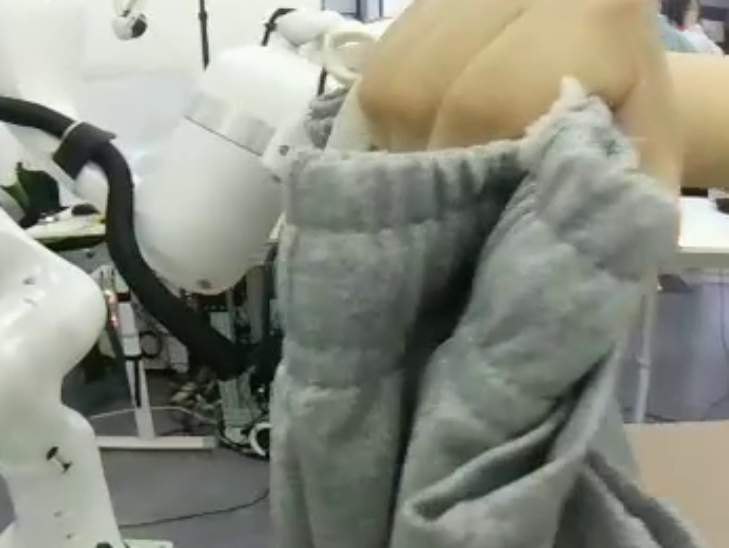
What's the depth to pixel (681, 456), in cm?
Roughly 83.2 centimetres from the viewpoint.

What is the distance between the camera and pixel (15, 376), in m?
About 0.624 metres from the camera.

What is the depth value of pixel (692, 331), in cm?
I'd estimate 355.9 centimetres.

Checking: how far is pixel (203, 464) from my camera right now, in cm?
Its depth is about 262.9 centimetres.

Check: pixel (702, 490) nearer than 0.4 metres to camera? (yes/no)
no

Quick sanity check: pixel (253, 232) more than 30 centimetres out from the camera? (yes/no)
yes

